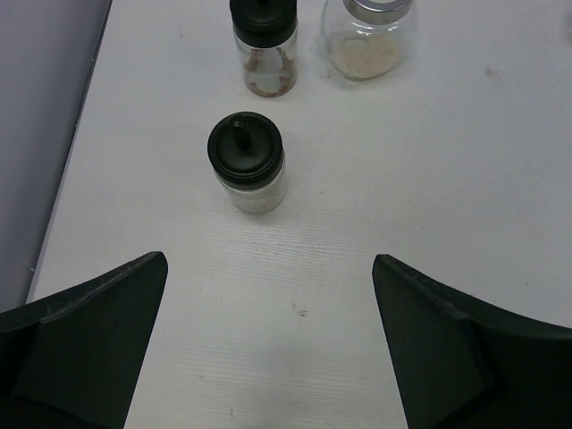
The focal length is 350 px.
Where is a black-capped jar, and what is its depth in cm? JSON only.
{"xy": [245, 142], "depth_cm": 26.6}
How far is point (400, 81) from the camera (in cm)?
40.8
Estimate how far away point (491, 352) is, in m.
0.066
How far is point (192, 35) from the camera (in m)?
0.431
